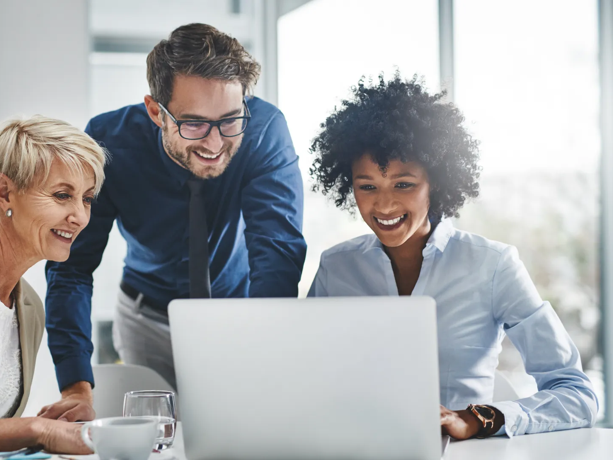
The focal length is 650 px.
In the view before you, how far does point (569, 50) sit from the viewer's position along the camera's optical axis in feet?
12.9

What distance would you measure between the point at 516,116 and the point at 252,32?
1.61 m

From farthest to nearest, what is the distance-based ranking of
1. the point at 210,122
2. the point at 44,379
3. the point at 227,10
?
the point at 227,10 > the point at 44,379 > the point at 210,122

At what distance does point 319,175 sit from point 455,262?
20.3 inches

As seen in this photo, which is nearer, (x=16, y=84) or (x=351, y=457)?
(x=351, y=457)

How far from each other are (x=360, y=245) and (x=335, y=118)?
16.1 inches

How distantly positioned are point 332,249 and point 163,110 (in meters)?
0.69

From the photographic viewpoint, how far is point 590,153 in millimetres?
3940

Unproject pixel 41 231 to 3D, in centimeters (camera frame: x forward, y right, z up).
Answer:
(157, -65, 0)

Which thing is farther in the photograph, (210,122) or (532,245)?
(532,245)

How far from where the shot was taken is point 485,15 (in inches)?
151

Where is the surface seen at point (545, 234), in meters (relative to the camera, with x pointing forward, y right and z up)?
(3.97, 1.42, -0.02)

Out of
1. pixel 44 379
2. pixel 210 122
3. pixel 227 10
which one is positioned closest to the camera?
pixel 210 122

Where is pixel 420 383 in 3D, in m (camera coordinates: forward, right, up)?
(0.92, 0.16, -0.21)

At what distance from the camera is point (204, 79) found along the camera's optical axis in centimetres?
196

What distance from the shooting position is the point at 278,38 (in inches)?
140

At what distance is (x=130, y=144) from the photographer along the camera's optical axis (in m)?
2.10

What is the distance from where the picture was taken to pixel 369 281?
1.90m

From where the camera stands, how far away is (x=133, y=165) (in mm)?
2091

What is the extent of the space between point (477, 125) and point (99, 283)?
2.21 m

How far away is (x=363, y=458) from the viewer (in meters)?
0.94

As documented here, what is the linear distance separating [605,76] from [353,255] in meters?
2.70

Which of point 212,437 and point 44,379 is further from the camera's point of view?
point 44,379
